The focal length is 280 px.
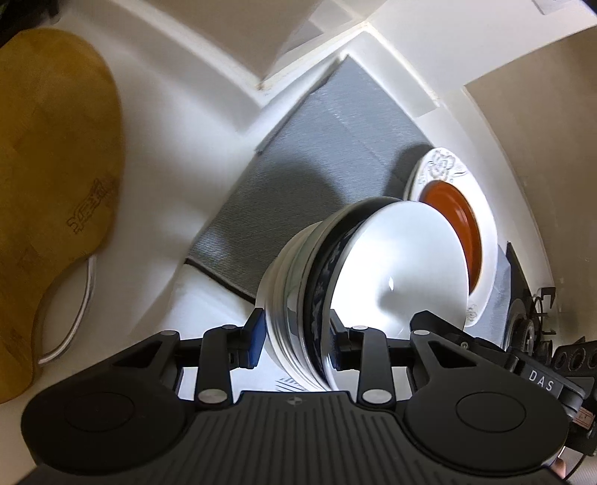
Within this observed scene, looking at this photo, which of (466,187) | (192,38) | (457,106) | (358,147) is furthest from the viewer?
(457,106)

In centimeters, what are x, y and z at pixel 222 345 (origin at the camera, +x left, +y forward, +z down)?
(2.4, 8.7, 3.1)

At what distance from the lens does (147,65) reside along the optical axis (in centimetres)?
16.7

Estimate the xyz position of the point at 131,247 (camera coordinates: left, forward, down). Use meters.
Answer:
(0.116, 0.175, -0.002)

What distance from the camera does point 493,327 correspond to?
15.62 inches

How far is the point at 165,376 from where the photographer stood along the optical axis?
0.069 m

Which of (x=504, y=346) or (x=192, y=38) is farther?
(x=504, y=346)

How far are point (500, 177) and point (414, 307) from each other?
47.0cm

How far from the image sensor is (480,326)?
368 millimetres

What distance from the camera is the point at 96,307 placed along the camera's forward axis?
158 mm

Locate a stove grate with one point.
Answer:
(537,321)

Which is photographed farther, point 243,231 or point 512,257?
point 512,257

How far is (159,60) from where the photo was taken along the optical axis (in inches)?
6.30

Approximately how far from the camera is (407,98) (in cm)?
31.0

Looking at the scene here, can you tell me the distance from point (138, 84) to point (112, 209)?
10.9cm

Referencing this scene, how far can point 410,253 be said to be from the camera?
0.173m

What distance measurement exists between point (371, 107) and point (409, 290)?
0.702ft

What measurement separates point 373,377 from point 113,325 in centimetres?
17.8

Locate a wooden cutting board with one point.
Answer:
(49, 168)
